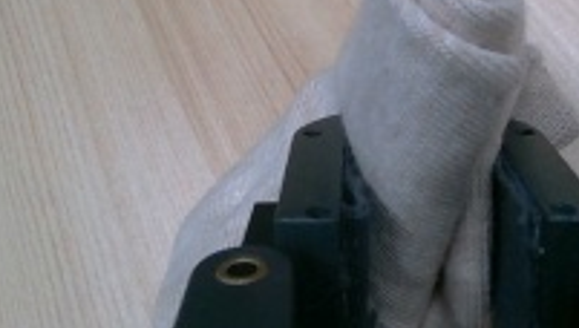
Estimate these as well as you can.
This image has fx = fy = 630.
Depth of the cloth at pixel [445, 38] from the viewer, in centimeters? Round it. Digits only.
7
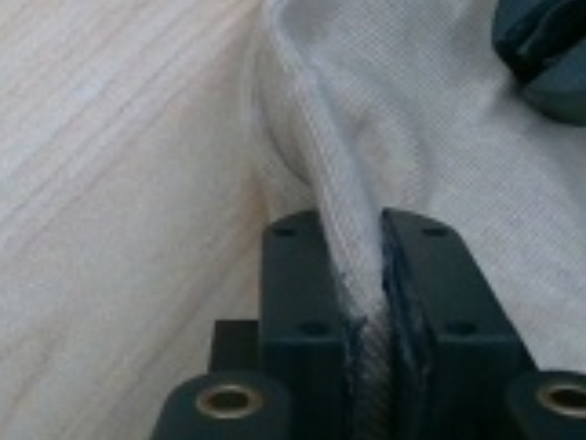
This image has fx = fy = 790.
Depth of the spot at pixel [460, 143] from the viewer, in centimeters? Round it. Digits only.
11
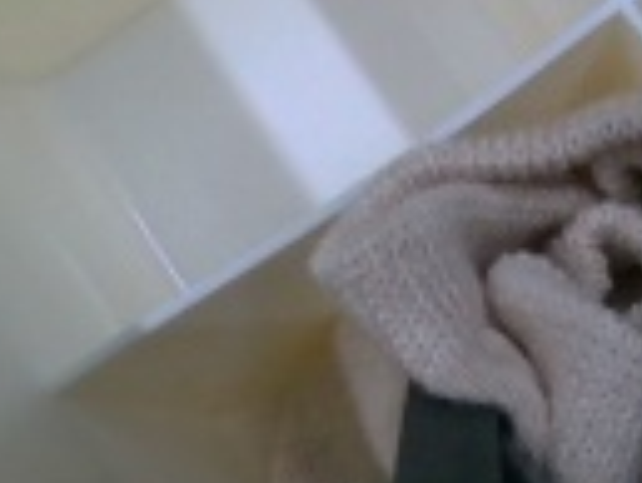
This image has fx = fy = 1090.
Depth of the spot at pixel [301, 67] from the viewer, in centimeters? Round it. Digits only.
16
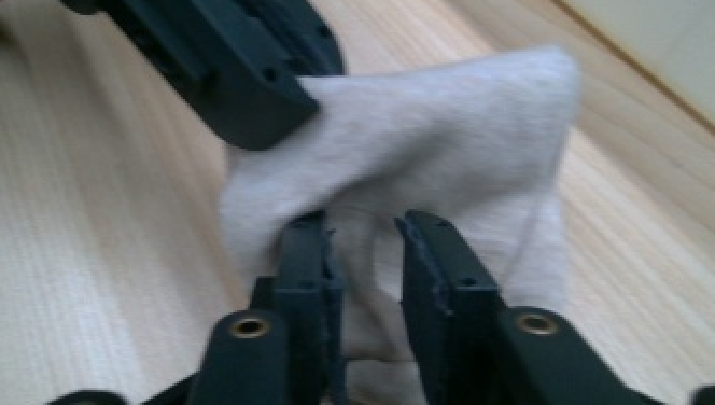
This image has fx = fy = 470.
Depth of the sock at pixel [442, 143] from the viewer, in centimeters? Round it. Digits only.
10
